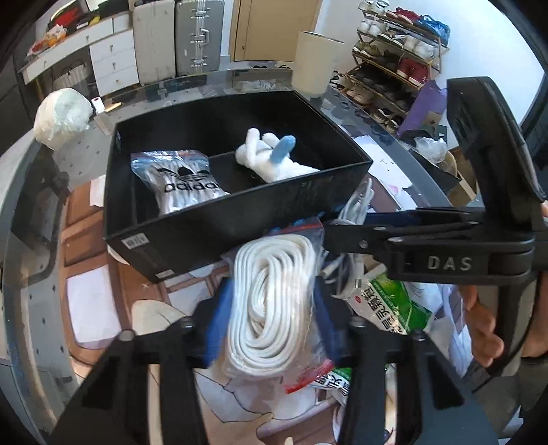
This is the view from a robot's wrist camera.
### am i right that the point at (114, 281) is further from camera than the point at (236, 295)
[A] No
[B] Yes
B

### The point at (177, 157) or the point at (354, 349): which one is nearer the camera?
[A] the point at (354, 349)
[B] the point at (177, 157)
A

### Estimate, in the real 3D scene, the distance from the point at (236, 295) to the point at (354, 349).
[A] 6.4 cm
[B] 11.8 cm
A

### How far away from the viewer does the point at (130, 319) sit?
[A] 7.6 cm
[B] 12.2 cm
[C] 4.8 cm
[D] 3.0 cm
B

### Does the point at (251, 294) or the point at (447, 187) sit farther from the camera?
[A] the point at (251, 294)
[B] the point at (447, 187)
B

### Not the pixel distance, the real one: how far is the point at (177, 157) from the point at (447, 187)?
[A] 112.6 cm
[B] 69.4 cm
B

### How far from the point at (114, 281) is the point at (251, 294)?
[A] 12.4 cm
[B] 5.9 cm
A

